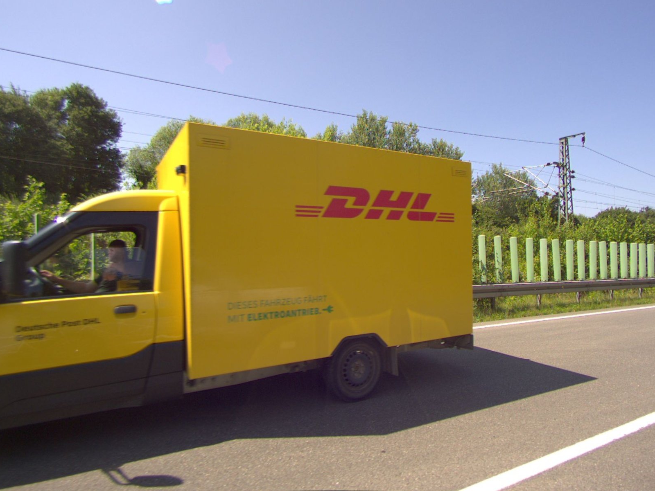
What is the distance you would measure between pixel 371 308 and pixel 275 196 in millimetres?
1475

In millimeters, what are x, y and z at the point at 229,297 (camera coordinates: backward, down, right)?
(-3502, 428, -842)

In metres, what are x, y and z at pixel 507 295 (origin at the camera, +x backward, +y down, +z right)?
(-5.04, 0.61, 2.28)

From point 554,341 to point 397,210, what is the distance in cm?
431

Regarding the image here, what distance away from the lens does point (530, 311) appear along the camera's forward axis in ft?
33.0

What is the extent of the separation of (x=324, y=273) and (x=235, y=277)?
1.22m

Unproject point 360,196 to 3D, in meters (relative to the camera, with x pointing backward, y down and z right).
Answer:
(-3.97, -0.46, 0.33)

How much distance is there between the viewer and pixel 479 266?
481cm

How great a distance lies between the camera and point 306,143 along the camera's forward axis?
12.1ft

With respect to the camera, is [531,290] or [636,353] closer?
[636,353]

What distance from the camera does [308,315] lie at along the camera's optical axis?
3.68m

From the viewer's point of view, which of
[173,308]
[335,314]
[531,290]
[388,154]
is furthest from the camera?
[531,290]

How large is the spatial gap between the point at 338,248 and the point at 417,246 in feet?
3.26

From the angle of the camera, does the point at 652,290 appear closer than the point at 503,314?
No

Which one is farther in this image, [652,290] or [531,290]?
[652,290]

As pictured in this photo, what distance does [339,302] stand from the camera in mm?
3863

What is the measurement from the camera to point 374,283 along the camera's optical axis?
4063 millimetres

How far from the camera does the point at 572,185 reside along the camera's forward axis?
95.3ft

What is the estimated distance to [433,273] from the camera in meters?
4.48

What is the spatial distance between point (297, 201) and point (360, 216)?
2.18 feet

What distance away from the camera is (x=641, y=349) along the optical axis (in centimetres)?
614

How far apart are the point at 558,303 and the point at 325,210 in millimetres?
10027

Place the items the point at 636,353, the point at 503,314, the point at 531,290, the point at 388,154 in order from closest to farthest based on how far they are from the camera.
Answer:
1. the point at 388,154
2. the point at 503,314
3. the point at 636,353
4. the point at 531,290
